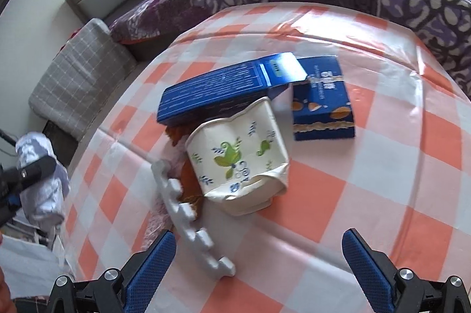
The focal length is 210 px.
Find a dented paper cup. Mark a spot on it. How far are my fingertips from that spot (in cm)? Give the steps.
Where the fingertips would meet: pixel (262, 231), depth ≈ 12.9 cm
Dented paper cup: pixel (238, 155), depth ≈ 16.7 cm
Ahead = object depth - fingertip depth = 16.7 - 12.9 = 3.8 cm
Right of the fingertips ≈ -1.9 cm
Down from the fingertips ≈ -5.3 cm
Total distance = √(ahead² + right² + down²) = √(3.8² + (-1.9)² + (-5.3)²) = 6.8 cm
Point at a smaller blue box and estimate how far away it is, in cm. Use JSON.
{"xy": [322, 105], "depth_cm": 17.2}
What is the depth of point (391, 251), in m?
0.126
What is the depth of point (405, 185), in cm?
14.1
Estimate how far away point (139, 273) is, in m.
0.068
